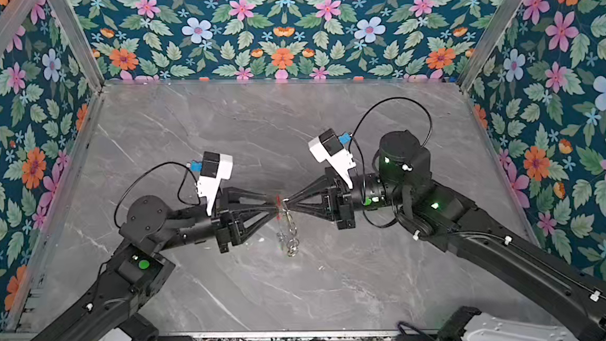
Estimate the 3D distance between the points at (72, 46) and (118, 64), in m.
0.14
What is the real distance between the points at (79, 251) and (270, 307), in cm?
45.9
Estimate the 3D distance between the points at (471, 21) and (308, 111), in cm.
52.6
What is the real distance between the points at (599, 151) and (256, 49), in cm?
85.0
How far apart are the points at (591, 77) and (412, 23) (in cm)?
44.0
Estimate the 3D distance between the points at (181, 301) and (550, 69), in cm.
100.0
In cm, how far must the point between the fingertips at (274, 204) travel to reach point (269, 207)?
2.3
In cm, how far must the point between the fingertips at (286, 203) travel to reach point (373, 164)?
15.5
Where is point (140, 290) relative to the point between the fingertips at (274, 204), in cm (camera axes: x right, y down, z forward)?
-19.8, 11.1, -6.7
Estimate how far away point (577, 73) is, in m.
0.84
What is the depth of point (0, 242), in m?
0.83
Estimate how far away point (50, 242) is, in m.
0.93
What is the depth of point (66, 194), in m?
1.02
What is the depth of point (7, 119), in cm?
87.4
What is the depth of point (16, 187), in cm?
89.2
